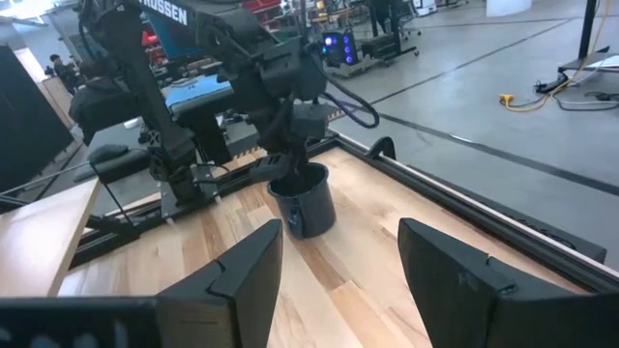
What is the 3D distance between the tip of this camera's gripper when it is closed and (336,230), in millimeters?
410

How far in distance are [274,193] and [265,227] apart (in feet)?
1.279

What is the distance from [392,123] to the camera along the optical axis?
3010 millimetres

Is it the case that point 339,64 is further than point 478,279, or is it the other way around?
point 339,64

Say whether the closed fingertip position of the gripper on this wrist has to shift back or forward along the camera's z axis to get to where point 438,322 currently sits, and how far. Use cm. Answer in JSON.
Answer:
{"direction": "back", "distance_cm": 2.9}

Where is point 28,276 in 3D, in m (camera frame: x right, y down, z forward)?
(-0.316, 0.114, 0.348)

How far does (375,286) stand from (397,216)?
0.141 meters

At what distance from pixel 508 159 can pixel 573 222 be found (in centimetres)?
66.0

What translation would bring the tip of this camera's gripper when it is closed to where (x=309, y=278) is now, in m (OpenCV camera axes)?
(-0.011, 0.126, 0.329)

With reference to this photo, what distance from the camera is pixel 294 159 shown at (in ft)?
1.528

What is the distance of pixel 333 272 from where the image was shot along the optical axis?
1.438 ft

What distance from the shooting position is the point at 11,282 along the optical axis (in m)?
0.345

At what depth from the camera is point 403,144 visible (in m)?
2.593

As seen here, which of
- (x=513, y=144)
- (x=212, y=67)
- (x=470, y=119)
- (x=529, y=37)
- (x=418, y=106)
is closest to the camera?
(x=212, y=67)

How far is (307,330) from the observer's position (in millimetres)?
370

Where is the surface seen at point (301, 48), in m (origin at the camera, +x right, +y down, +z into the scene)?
(-0.011, -0.154, 0.381)

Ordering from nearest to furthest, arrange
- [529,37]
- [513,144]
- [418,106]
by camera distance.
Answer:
[513,144], [418,106], [529,37]

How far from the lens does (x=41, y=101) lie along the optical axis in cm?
392.9

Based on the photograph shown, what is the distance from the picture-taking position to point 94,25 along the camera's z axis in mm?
484

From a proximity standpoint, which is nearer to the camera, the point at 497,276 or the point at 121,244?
the point at 497,276

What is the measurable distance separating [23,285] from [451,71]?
14.167ft

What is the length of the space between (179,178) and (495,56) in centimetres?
440.8

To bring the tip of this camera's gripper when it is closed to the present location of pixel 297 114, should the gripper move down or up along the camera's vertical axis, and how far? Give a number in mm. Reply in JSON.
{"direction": "up", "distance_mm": 106}

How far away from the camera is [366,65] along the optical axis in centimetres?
483.7

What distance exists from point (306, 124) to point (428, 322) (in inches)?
14.98

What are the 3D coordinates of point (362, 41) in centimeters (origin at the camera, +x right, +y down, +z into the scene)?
(80.1, -207.8, 482.2)

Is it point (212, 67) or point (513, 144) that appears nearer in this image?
point (212, 67)
